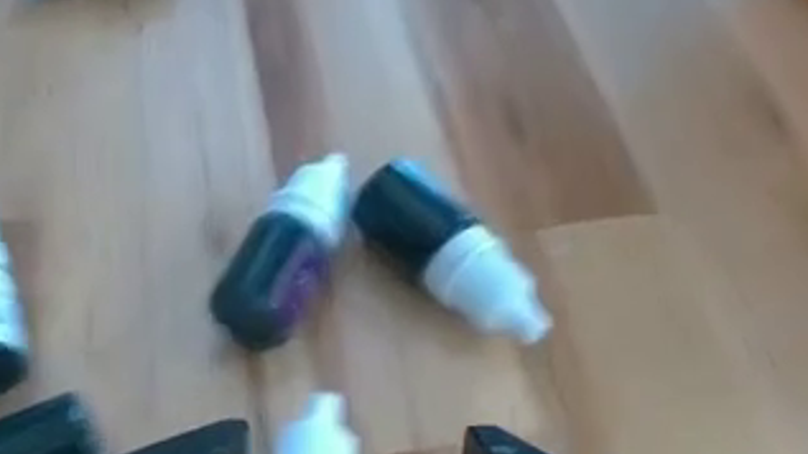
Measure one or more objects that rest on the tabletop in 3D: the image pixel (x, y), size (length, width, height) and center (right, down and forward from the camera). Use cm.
small dropper bottle: [281, 263]; [4.8, 1.7, 1.7]; [-2.3, 0.7, 17.7] cm
small dropper bottle: [398, 212]; [4.8, 1.7, 1.7]; [0.9, 0.9, 17.9] cm

